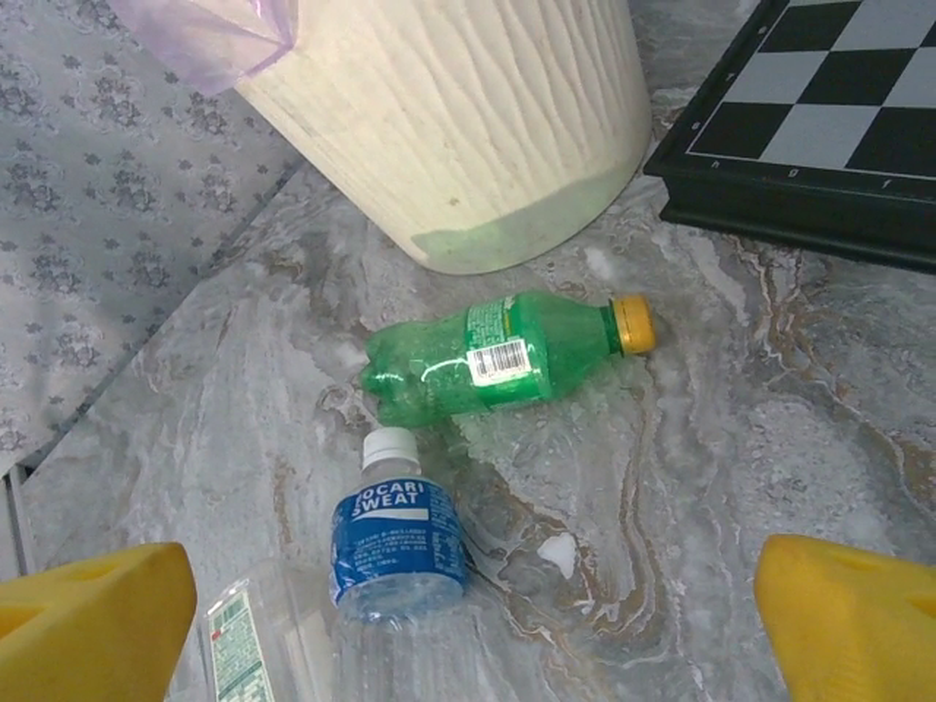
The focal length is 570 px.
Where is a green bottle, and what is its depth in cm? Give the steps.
Location: (524, 347)
Edge pixels: (361, 381), (651, 323)
Span in the image = sqrt((651 - 361)^2 + (381 - 323)^2) = 296 px
Actual span: about 15.9 cm
Depth = focal length * actual span / span in the image = 570 * 15.9 / 296 = 30.6 cm
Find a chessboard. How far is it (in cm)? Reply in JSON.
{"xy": [805, 142], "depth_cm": 28.1}
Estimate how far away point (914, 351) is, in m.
0.25
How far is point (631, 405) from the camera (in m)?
0.30
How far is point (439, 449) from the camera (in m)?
0.35
